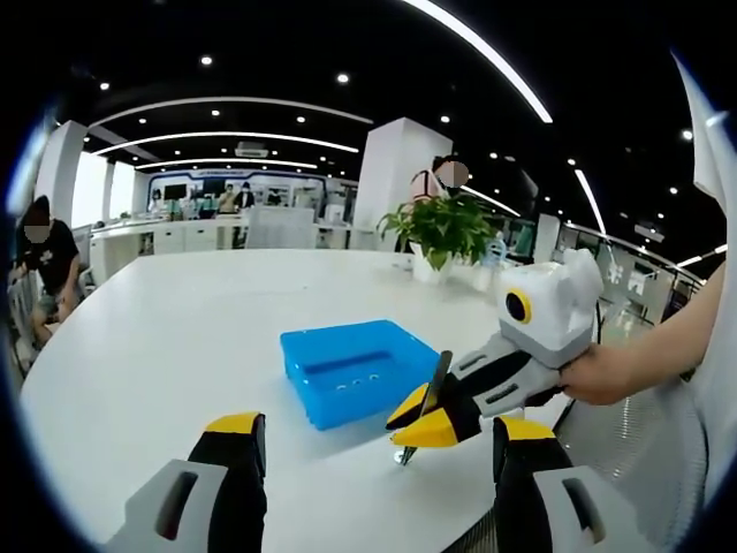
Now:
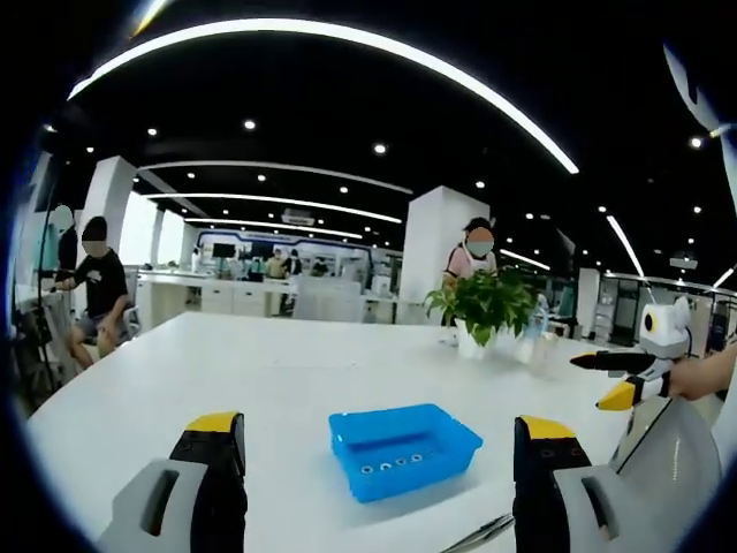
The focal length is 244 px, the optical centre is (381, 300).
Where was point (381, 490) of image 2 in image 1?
[339, 415]
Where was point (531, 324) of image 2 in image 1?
[488, 254]
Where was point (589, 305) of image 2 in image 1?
[546, 250]
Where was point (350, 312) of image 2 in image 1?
[303, 240]
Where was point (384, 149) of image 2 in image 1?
[346, 78]
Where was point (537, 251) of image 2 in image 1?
[497, 191]
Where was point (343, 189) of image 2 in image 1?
[300, 119]
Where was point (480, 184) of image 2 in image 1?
[445, 119]
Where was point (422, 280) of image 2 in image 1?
[376, 209]
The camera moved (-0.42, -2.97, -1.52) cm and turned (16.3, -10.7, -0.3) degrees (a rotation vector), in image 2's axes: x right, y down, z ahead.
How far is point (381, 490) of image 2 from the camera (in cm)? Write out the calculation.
Match in image 1: (339, 415)
Lens distortion: too large to triangulate
Depth by eye ≈ 19.7 cm
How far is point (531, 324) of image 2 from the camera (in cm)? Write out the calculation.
Match in image 1: (488, 254)
Lens distortion: too large to triangulate
Depth by eye ≈ 75.7 cm
